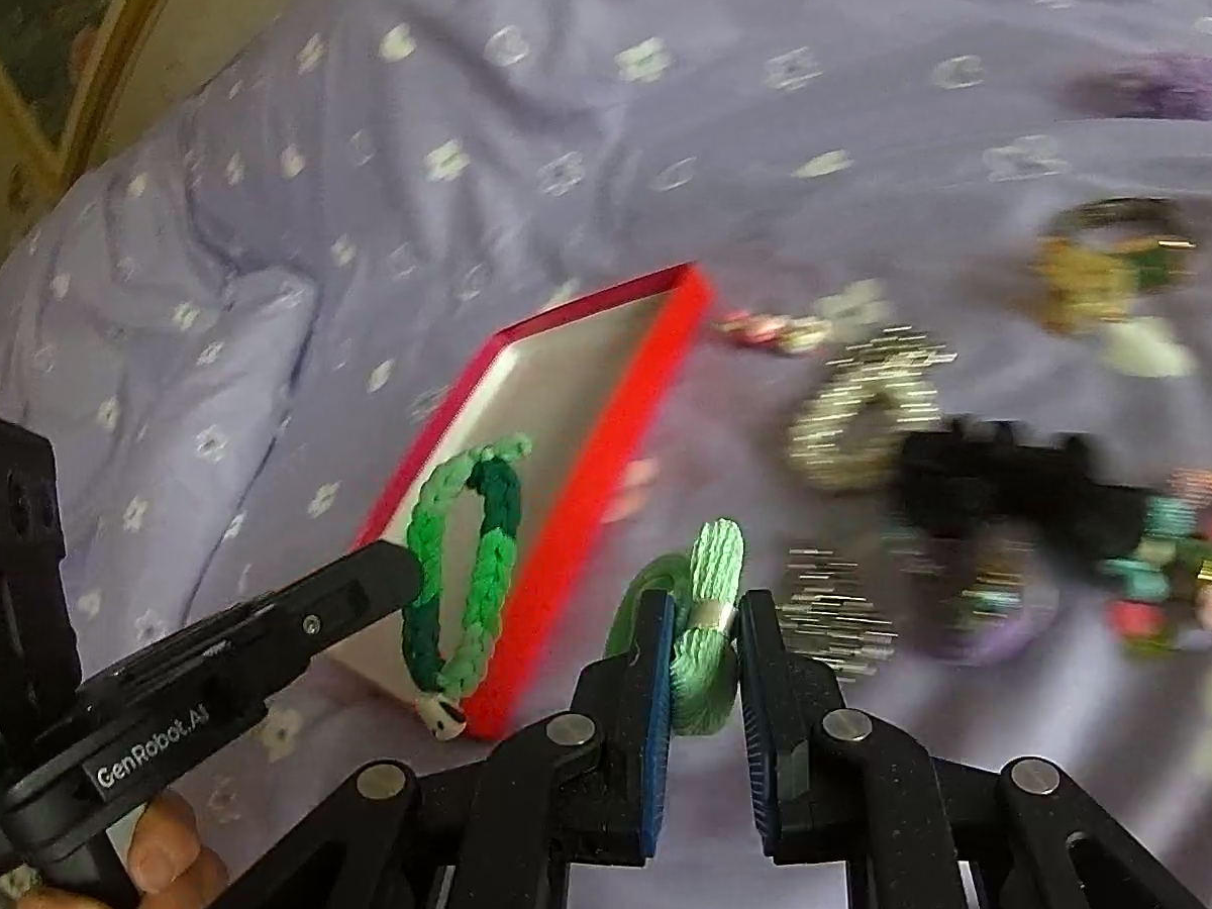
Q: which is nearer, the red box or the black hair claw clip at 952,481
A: black hair claw clip
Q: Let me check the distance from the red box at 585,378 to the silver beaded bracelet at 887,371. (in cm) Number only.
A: 21.4
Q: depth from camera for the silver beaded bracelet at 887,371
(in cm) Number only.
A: 25.0
